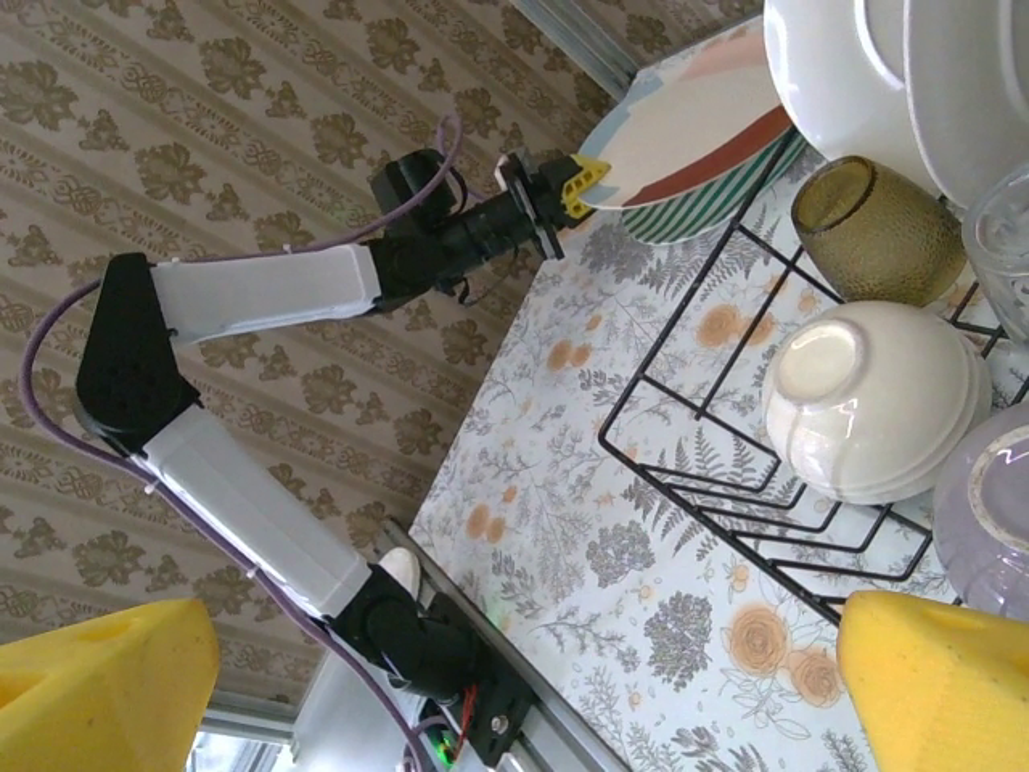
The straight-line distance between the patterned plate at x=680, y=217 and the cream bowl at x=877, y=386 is 36.4 cm.
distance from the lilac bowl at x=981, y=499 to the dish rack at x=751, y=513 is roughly 18.8 cm
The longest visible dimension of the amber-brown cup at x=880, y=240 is 9.8 cm.
